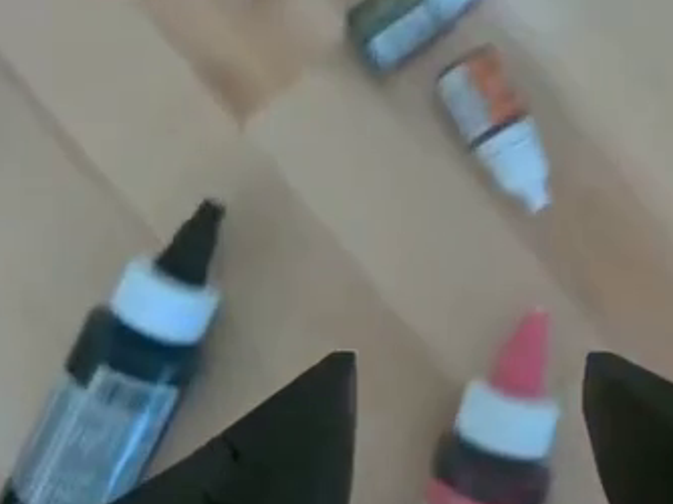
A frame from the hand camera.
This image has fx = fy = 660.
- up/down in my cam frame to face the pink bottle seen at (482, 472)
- That's a move down.
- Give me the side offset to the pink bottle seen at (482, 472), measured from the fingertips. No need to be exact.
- Looks like 0.01 m right.
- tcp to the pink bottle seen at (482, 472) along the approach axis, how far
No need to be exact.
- 0.05 m in the pointing direction.
